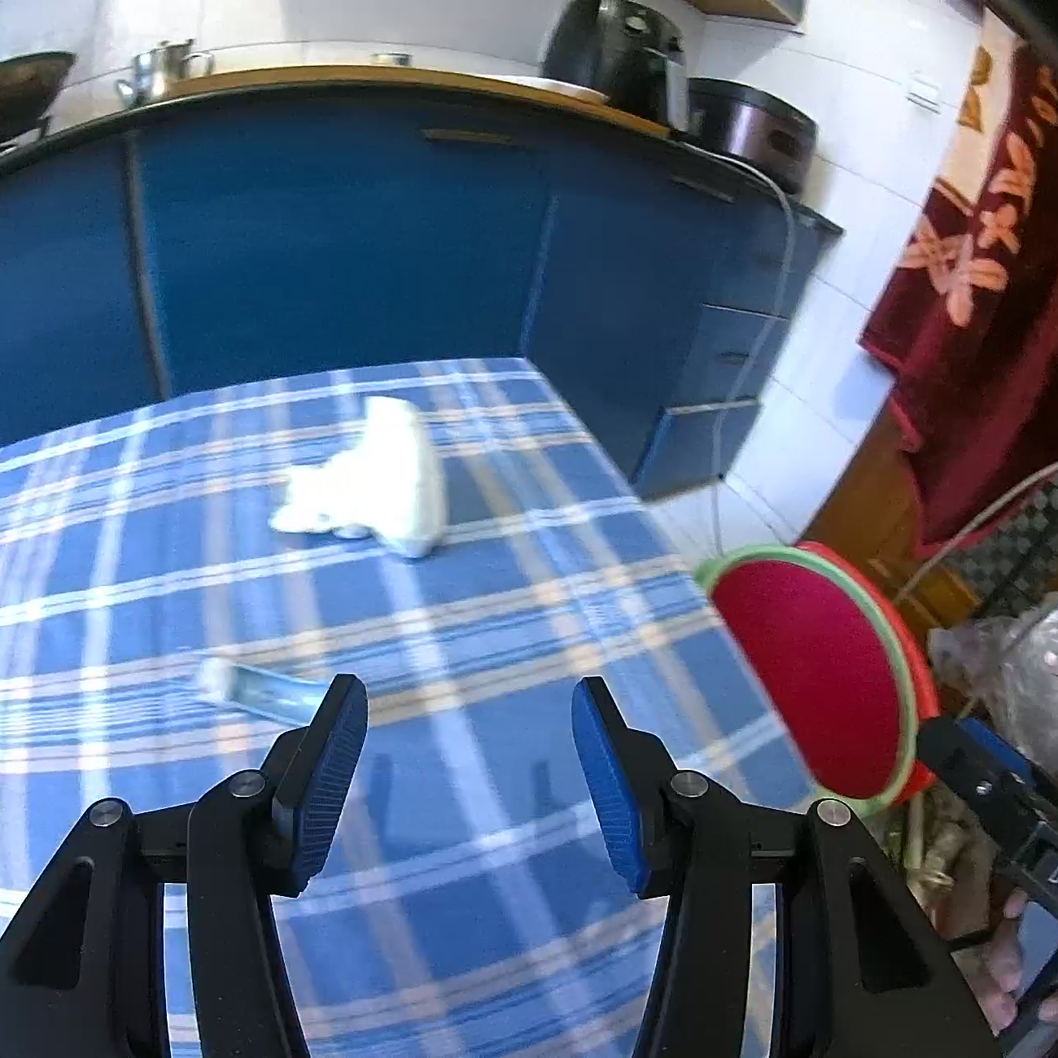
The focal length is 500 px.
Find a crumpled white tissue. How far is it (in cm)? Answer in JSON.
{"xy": [370, 487], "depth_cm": 22.4}
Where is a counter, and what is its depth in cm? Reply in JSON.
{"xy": [77, 587], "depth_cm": 20.1}
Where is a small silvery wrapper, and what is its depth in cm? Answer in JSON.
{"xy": [258, 692], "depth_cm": 18.5}
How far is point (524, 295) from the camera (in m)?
0.588
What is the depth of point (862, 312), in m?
0.748
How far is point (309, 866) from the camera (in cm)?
6.7
